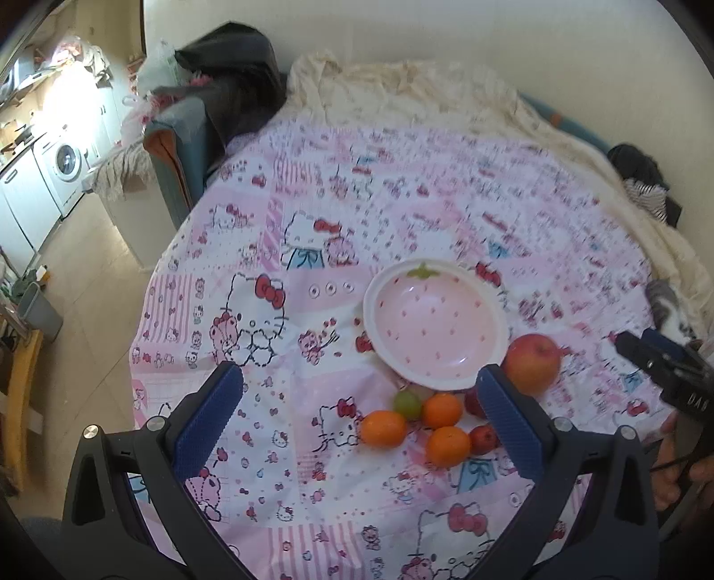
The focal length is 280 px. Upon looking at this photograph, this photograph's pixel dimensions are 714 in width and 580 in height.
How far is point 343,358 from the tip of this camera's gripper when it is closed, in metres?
0.18

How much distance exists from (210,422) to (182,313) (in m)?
0.28

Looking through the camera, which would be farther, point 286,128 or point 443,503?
point 286,128

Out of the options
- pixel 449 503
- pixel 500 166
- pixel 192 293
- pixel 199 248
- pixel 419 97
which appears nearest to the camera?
pixel 449 503

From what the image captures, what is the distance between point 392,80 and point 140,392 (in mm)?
1487

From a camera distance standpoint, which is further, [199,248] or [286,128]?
[286,128]

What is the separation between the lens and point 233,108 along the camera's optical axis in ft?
2.25

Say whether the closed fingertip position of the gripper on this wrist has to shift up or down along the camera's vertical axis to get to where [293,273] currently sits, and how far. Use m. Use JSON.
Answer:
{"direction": "up", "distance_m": 0.052}

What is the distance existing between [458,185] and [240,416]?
58.2cm

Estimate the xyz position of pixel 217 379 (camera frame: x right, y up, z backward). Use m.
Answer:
(-0.053, -0.035, -0.090)

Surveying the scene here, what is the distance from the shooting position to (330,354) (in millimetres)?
305

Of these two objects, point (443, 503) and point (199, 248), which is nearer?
point (443, 503)

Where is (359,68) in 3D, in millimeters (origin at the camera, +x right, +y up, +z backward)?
(7, 1121, -1090)

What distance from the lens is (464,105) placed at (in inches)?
41.55

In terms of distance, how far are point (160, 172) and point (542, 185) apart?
92.8 centimetres

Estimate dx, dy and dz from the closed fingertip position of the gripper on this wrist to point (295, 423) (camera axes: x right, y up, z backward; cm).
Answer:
(-6.2, -10.2, -11.4)

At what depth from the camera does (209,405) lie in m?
0.08

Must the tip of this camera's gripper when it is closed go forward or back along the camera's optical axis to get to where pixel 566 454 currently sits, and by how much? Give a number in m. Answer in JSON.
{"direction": "back", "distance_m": 0.084}

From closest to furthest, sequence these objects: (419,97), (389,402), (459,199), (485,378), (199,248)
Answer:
(485,378), (389,402), (199,248), (459,199), (419,97)

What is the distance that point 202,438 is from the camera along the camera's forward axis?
6.9cm

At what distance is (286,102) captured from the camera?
0.95 metres

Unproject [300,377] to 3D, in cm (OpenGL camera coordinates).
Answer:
(-6.2, -9.7, -27.7)

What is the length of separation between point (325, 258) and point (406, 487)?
298 millimetres

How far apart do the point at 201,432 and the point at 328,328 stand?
0.26m

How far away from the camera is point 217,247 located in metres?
0.35

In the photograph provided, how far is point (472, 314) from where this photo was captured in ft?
1.21

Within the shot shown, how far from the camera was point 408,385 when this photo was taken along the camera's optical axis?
0.29m
